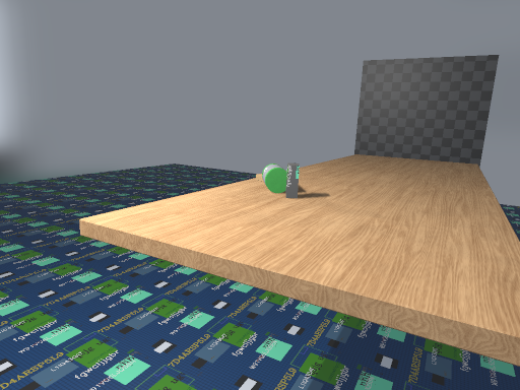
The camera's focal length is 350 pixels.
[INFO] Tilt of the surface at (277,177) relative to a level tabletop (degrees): 90°
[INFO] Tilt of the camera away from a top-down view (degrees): 78°
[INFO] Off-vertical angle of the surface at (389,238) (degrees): 90°
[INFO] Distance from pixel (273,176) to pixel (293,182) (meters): 0.07 meters
